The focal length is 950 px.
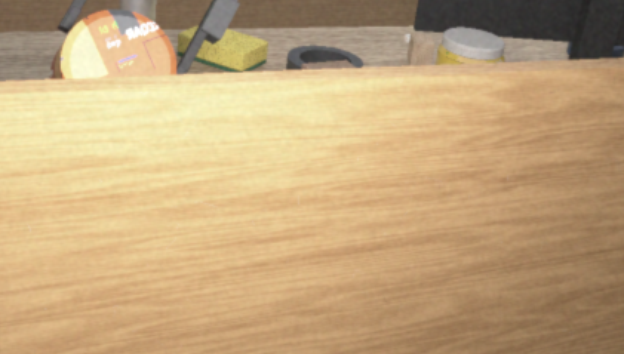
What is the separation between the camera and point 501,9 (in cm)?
132.1

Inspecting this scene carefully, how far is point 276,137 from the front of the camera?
27.27 inches

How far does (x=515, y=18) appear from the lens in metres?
1.330

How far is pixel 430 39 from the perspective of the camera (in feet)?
4.809

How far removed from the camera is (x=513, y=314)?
889mm

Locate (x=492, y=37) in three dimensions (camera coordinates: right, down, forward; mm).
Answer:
(223, -172, 1160)

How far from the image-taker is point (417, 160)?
75.4 cm

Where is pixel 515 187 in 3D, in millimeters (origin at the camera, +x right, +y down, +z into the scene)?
(175, 9, 811)

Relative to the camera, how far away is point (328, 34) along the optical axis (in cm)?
154.8

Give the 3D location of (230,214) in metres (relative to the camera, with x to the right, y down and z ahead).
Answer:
(-0.059, 0.027, 0.709)

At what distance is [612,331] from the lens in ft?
3.160

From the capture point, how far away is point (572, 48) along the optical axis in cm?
135.7
